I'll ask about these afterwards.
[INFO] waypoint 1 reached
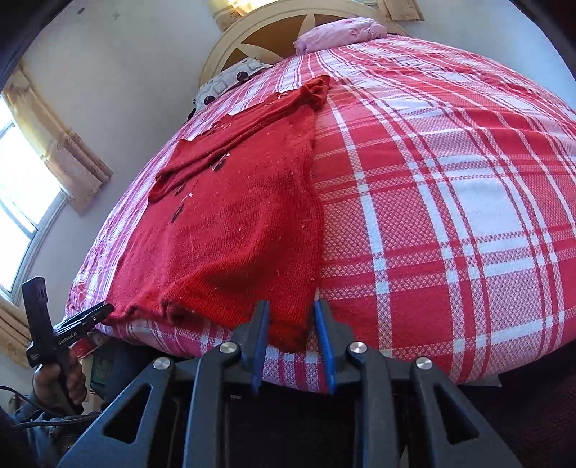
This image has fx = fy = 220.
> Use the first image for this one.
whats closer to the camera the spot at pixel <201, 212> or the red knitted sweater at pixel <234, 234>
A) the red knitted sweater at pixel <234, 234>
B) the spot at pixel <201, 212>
A
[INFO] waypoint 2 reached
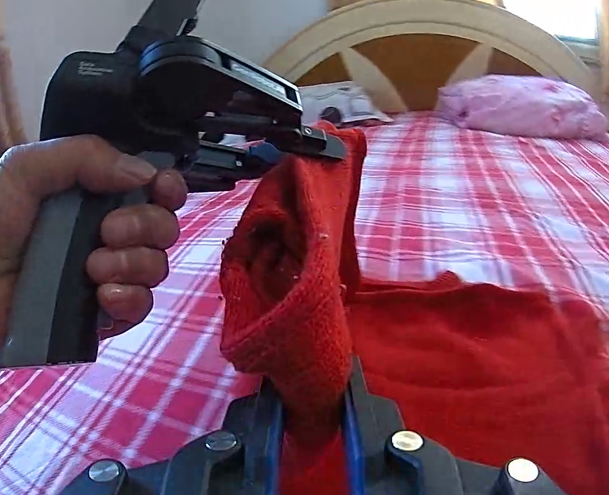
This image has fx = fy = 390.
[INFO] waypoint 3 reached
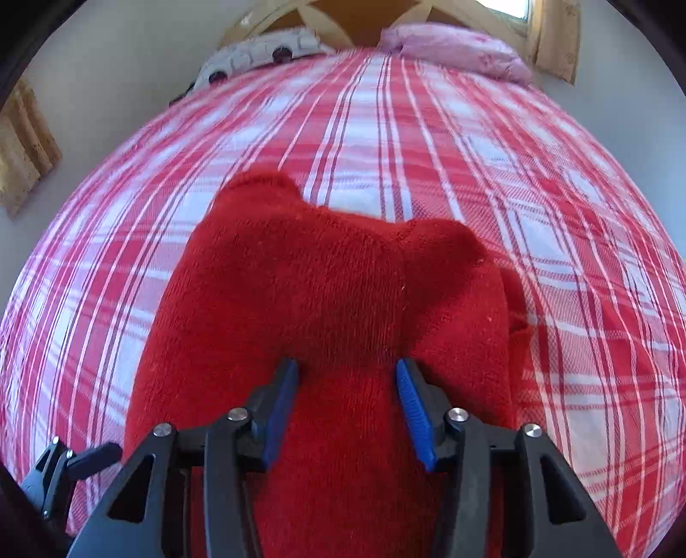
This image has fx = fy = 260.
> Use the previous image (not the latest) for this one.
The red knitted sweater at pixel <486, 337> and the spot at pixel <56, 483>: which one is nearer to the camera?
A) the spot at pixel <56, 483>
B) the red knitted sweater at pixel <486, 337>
A
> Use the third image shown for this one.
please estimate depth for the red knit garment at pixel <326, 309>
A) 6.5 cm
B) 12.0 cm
B
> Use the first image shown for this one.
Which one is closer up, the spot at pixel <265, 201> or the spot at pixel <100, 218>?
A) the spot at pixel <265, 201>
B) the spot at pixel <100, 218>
A
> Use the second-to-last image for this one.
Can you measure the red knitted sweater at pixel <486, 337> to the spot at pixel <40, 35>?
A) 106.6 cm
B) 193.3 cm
B
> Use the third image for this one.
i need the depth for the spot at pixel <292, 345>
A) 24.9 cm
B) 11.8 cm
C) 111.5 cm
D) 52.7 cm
B
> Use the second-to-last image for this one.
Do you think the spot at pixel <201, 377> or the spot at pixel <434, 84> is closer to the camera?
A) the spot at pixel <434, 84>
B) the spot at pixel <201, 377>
B
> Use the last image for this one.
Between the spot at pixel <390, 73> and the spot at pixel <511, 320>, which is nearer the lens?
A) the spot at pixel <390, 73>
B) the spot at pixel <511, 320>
B
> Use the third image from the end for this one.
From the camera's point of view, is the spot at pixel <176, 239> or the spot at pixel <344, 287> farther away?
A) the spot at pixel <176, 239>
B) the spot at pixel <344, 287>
A
